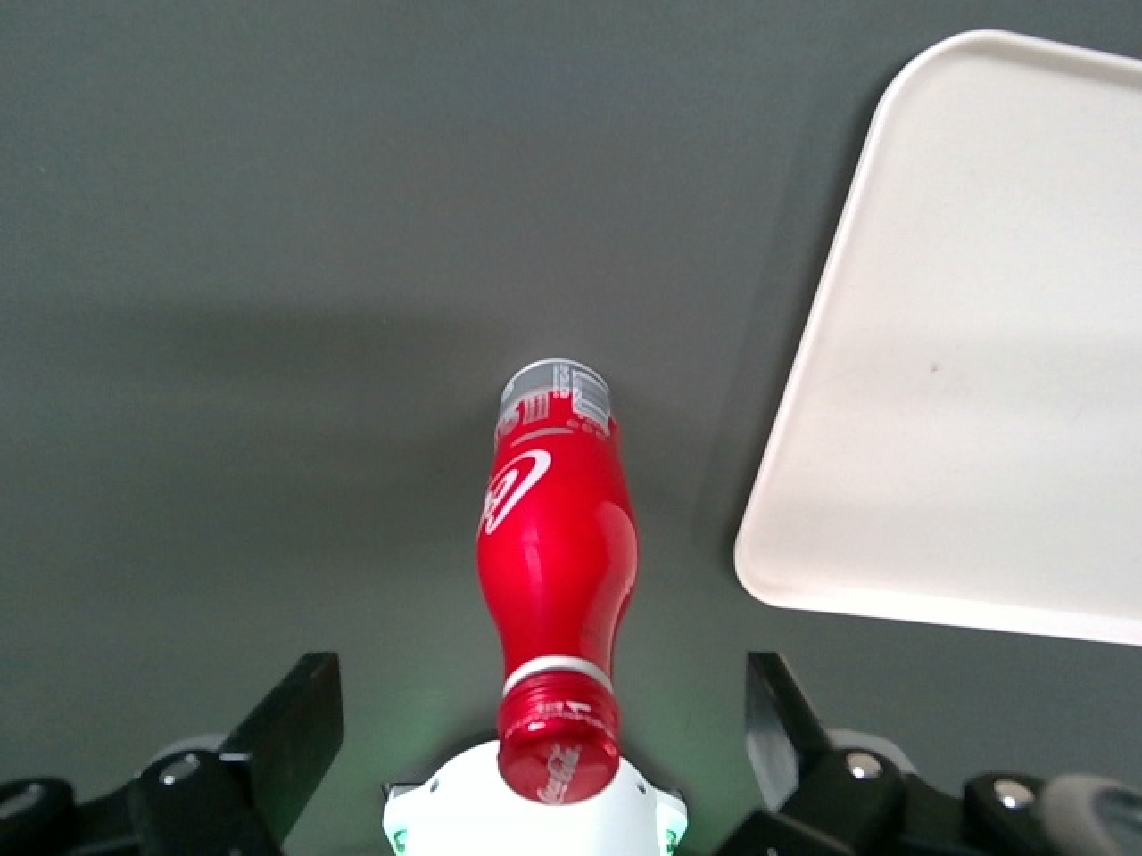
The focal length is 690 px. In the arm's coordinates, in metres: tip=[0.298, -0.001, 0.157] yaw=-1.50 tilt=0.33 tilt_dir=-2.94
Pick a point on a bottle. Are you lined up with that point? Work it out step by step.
Bottle: at (557, 543)
Spot straight below the gripper: (537, 569)
Error right in the image ≈ 0.006 m
Error up in the image ≈ 0.003 m
Image right, in the arm's axes = (cos(yaw), sin(yaw)) = (cos(-1.50), sin(-1.50)) = (0.071, -0.997)
Image up, in the arm's axes = (-sin(yaw), cos(yaw)) = (0.997, 0.071)
Move = error right * image right + error up * image up = 0.006 * (0.071, -0.997) + 0.003 * (0.997, 0.071) = (0.003, -0.006) m
New position = tip + move = (0.298, -0.001) + (0.003, -0.006) = (0.301, -0.007) m
Length of the move = sqrt(0.003^2 + (-0.006)^2) = 0.007 m
Lined up (within 0.02 m)? 0.007 < 0.02, so yes
